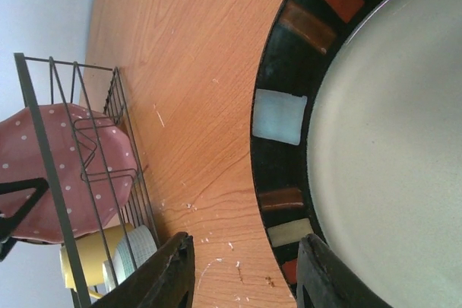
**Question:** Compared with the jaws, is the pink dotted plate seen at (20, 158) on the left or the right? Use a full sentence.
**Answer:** In this image, the pink dotted plate seen at (20, 158) sits on the gripper's left.

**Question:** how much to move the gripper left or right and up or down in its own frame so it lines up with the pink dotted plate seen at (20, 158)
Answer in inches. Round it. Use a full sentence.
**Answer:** The alignment correction needed for the pink dotted plate seen at (20, 158) in the gripper's frame is 12 in to the left and 5 in down.

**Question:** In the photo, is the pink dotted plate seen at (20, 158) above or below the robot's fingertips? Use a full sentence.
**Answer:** The pink dotted plate seen at (20, 158) appears above the robot's fingertips in the photo.

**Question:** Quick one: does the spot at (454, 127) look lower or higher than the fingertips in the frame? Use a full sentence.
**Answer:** The spot at (454, 127) is higher in the frame.

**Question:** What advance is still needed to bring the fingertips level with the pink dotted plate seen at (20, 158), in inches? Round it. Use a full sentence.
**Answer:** The approach depth from the fingertips to the pink dotted plate seen at (20, 158) is about 10 in.

